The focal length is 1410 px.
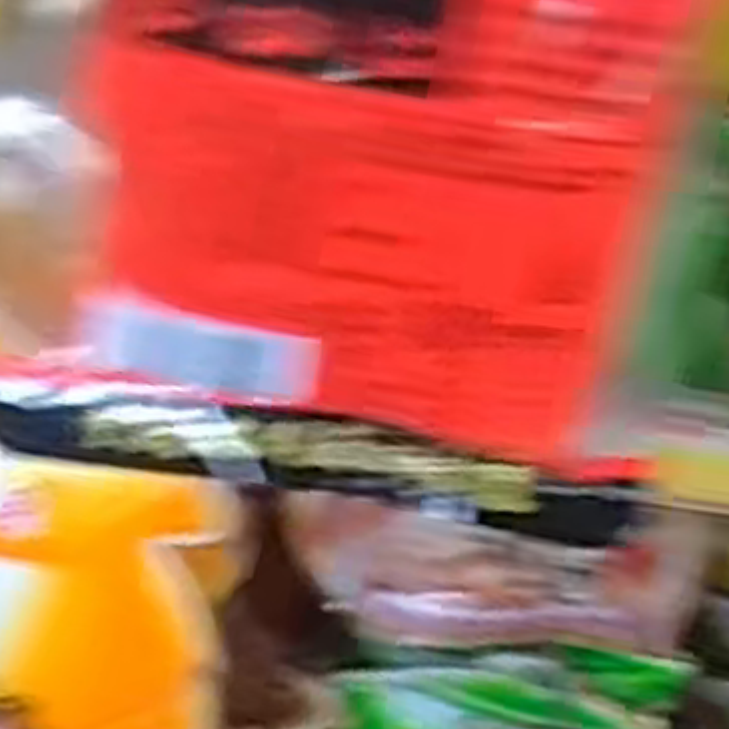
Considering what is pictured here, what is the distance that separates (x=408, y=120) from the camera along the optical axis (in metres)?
0.219

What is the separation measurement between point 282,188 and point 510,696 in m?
0.369

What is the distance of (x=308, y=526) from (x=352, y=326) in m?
0.278

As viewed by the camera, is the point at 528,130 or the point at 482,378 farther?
the point at 482,378

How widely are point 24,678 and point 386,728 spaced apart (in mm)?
211

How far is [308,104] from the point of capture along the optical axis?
8.56 inches

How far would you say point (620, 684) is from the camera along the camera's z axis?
23.44 inches

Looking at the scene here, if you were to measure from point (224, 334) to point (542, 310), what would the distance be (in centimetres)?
5.5

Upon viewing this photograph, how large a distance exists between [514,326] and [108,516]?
0.175 meters

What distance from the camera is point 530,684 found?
55.0 cm

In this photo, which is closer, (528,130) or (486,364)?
(528,130)

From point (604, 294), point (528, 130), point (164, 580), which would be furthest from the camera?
point (164, 580)

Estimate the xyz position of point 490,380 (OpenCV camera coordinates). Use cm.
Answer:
(2.2, 0.3, 25.1)

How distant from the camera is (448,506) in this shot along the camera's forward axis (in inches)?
10.71

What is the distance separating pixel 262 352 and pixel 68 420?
0.153ft

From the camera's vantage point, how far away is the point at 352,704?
58.1 cm

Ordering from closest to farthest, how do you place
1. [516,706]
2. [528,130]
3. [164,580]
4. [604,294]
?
[528,130] → [604,294] → [164,580] → [516,706]

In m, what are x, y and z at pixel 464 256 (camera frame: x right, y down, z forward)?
(0.016, -0.018, 0.234)

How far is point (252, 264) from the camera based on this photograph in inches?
9.35

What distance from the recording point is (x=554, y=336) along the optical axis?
0.807 feet

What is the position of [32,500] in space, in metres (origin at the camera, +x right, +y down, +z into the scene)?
(-0.089, 0.036, 0.378)

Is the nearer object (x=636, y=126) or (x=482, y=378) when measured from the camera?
(x=636, y=126)

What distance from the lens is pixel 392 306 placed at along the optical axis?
9.49 inches
